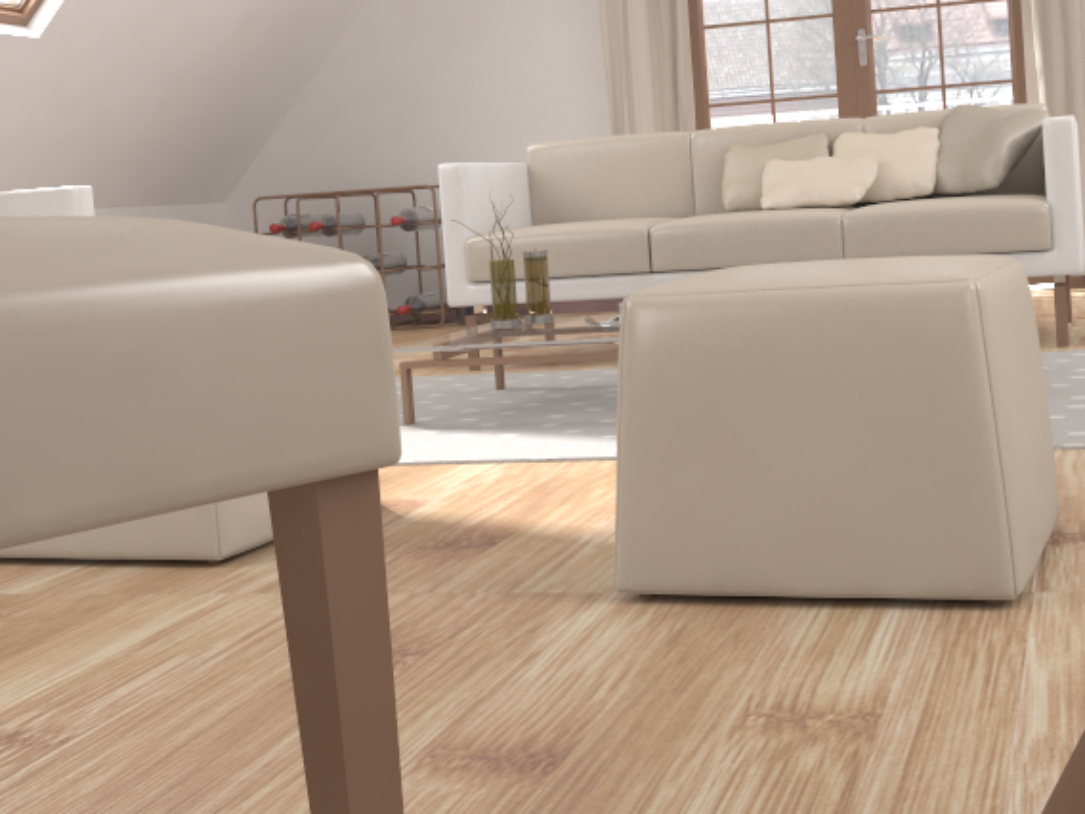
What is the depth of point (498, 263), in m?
4.192
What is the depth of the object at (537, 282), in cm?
434.8
